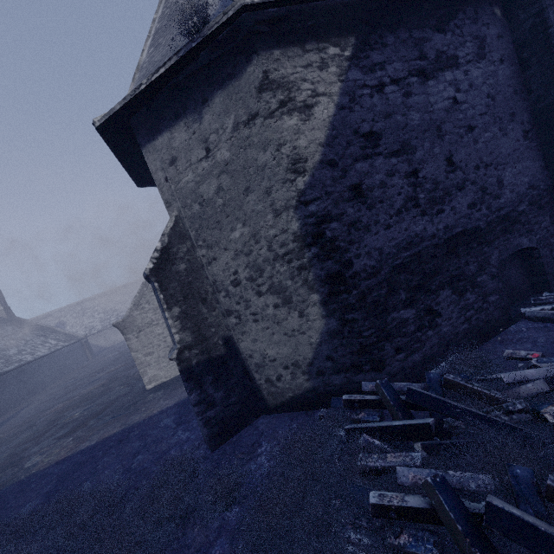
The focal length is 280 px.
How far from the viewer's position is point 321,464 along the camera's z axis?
3.90m

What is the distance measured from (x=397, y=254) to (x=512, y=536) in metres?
3.98

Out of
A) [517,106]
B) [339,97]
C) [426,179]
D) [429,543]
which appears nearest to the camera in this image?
[429,543]

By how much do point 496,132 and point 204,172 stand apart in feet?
21.0

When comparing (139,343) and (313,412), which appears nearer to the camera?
(313,412)

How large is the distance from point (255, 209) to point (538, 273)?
22.6 feet

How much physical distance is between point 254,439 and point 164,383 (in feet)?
26.6

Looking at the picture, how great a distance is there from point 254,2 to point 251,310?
17.0 feet

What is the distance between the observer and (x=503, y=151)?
6.14m

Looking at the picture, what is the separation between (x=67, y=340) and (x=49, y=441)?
27.3m

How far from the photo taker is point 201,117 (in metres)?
5.45

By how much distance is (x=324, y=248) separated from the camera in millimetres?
5051

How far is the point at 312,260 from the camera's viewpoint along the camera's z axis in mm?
5191

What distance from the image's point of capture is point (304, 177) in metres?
4.91

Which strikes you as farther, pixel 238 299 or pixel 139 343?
pixel 139 343

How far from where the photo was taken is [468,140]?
5.85m

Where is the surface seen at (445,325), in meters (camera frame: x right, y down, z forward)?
(3.39, 0.97, 5.58)

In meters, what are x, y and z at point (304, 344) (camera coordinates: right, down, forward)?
(0.56, 1.39, 5.67)

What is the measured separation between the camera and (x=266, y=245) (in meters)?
5.51

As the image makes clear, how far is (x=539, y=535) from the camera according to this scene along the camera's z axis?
2.19 m

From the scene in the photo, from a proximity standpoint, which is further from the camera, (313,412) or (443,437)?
(313,412)

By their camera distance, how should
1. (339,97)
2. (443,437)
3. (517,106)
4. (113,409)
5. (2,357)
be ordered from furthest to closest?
1. (2,357)
2. (113,409)
3. (517,106)
4. (339,97)
5. (443,437)

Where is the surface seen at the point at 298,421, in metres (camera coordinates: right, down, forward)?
(0.44, 3.01, 5.75)
